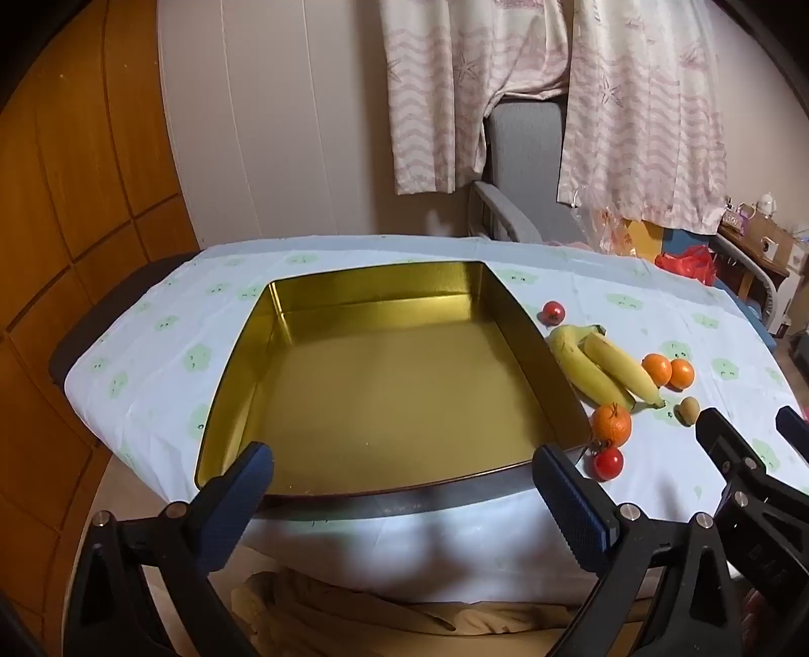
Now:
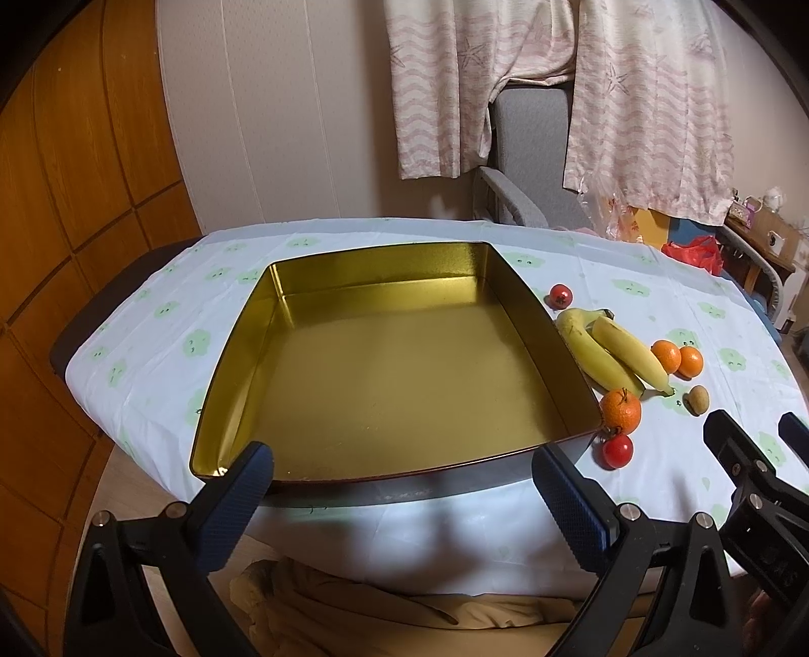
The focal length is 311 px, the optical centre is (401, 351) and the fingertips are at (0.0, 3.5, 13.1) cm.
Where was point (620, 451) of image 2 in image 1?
[610, 464]
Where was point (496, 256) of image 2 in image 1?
[490, 275]
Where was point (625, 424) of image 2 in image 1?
[616, 437]
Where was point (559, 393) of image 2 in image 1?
[551, 408]
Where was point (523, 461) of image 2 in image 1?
[519, 473]
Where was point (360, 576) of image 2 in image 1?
[360, 586]
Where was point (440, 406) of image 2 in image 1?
[437, 423]
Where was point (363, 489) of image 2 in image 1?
[363, 502]
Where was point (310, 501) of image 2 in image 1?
[312, 514]
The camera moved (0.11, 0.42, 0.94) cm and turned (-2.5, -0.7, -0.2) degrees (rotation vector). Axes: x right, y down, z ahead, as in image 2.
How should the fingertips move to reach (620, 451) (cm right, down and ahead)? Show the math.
In image 1: (610, 464)
Lens distortion: too large to triangulate
Depth ≈ 17.7 cm
Right of the camera ≈ 16.0 cm
Down from the camera ≈ 7.3 cm
Offset = (right, down, depth) - fingertips = (16.0, 7.3, 17.7) - (0.0, 3.5, 13.1) = (16.0, 3.8, 4.6) cm
Is that point where the fingertips would close? no
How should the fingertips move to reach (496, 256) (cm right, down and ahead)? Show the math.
In image 1: (490, 275)
Lens distortion: small
With the camera's turn undone = (490, 275) rotated by (2.5, 0.7, 0.2) degrees = (495, 260)
Parallax in y = 260 - 256 = 4 px, too small to triangulate
Depth ≈ 33.0 cm
Right of the camera ≈ 10.7 cm
Down from the camera ≈ -10.8 cm
Offset = (right, down, depth) - fingertips = (10.7, -10.8, 33.0) - (0.0, 3.5, 13.1) = (10.7, -14.3, 19.9) cm
Is that point where the fingertips would close? no
